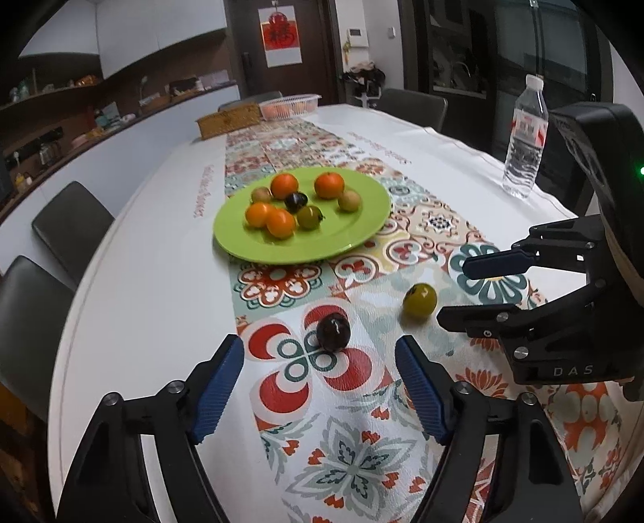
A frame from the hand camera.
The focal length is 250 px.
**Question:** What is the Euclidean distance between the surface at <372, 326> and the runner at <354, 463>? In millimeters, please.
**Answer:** About 105 millimeters.

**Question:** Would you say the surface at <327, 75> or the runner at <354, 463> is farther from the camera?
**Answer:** The surface at <327, 75>.

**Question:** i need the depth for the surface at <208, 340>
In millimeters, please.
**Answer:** About 194 millimeters.

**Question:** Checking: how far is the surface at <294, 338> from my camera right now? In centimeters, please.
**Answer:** About 18.9 centimeters.

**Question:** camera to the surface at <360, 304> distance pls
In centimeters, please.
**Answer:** About 20.5 centimeters.

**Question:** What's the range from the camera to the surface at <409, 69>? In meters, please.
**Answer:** About 1.319 meters.

